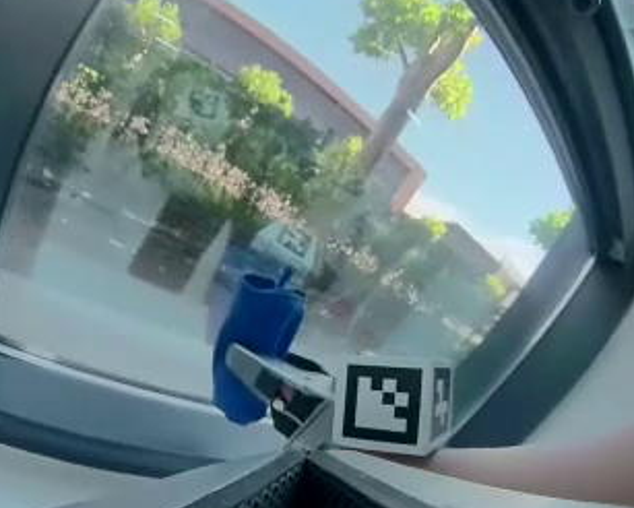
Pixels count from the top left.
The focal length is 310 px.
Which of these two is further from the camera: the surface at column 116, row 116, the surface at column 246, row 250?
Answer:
The surface at column 246, row 250
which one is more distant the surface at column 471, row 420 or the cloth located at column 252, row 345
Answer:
The surface at column 471, row 420
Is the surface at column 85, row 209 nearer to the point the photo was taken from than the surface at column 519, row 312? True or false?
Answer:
True
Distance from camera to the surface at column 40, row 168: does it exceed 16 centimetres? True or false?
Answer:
True
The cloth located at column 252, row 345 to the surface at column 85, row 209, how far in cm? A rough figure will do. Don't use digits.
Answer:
Twenty centimetres
